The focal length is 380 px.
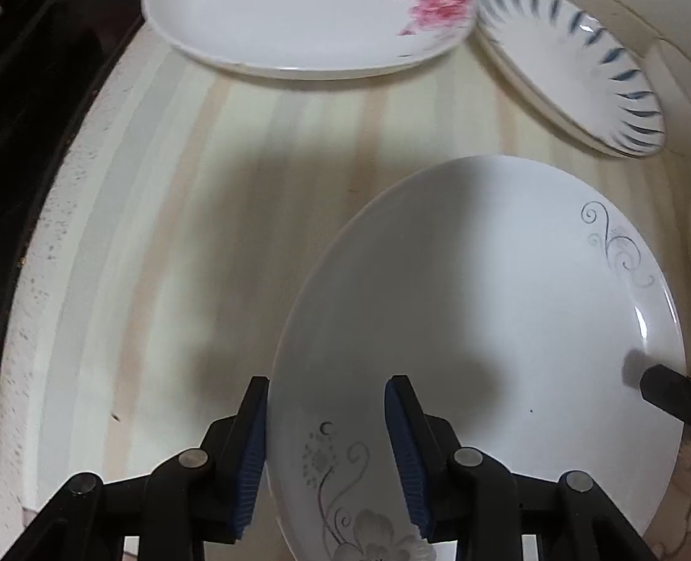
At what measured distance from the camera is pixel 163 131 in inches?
6.73

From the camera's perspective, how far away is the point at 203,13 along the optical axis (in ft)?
0.664

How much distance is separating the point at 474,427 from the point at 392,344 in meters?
0.052

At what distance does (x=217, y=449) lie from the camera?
0.079 m

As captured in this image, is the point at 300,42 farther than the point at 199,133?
Yes

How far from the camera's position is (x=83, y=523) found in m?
0.048

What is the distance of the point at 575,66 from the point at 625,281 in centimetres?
21.4

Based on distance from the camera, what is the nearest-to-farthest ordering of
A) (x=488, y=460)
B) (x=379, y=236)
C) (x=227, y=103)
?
(x=488, y=460) < (x=379, y=236) < (x=227, y=103)

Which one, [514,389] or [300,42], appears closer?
[514,389]

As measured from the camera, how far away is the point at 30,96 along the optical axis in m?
0.152

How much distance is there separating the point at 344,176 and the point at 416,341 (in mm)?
85

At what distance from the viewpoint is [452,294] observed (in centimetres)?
15.4

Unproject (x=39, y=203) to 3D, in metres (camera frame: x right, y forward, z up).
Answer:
(-0.160, 0.148, 0.042)

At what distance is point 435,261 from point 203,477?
0.380 ft

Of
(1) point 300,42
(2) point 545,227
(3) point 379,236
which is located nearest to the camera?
(3) point 379,236

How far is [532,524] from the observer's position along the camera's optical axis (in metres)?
0.063

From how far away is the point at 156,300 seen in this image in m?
0.148

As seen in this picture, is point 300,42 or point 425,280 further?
point 300,42

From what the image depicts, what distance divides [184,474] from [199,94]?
190 mm

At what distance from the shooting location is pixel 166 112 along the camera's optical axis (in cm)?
17.5

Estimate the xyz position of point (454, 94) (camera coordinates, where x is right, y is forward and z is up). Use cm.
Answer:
(6.8, 20.6, 11.4)

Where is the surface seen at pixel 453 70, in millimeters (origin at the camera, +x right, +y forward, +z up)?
(72, 213, 138)

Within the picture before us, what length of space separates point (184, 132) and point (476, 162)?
0.469 feet
